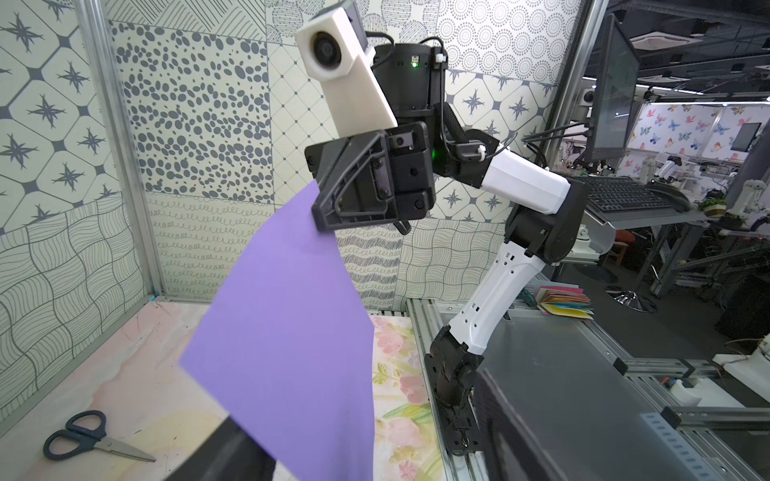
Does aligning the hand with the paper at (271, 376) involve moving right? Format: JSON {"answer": false}
